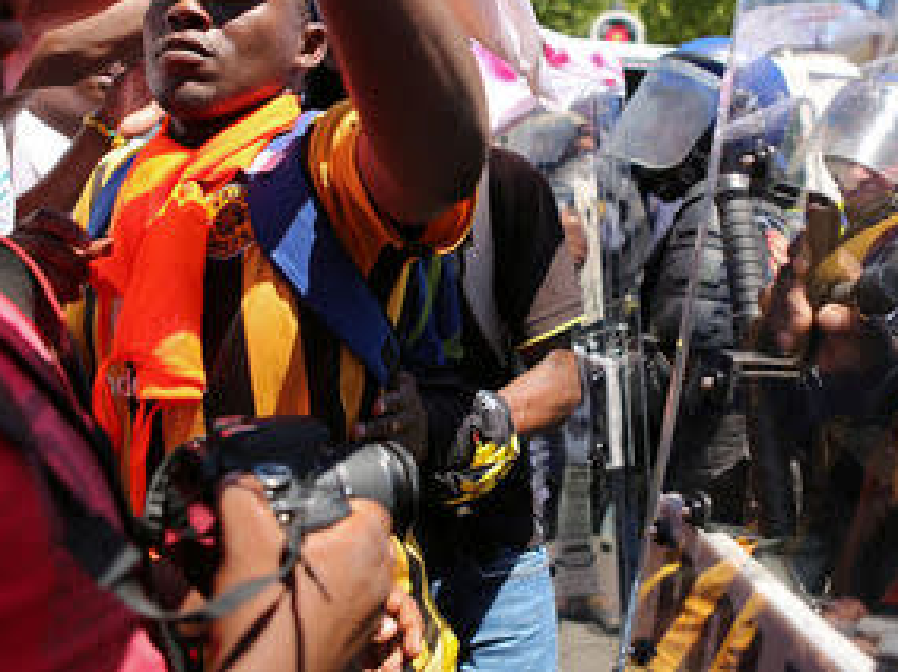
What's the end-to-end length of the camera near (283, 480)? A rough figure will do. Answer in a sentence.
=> The object referred to as the camera near (283, 480) is roughly 19 centimeters long.
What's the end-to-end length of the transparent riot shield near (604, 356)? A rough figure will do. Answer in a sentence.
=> The object referred to as the transparent riot shield near (604, 356) is roughly 96 centimeters long.
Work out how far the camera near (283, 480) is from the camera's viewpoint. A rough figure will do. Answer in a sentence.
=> The picture puts the camera near (283, 480) at a depth of 116 centimeters.
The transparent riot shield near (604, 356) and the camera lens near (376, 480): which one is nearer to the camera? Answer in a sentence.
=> The transparent riot shield near (604, 356) and the camera lens near (376, 480) differ in depth, and the closer of them is the camera lens.
